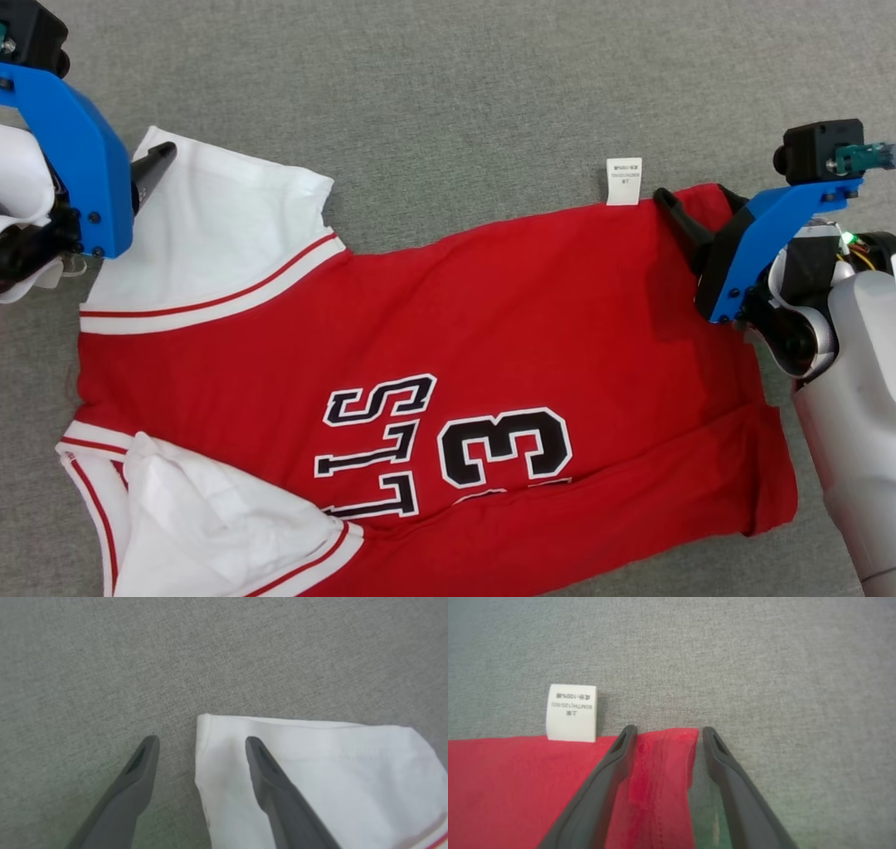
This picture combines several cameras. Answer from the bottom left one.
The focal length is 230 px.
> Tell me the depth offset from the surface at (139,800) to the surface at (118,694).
37 mm
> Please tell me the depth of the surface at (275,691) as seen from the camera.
130 mm
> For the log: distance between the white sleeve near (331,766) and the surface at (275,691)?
50 mm
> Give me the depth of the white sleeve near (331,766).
123 mm
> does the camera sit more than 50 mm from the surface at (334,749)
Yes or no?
yes
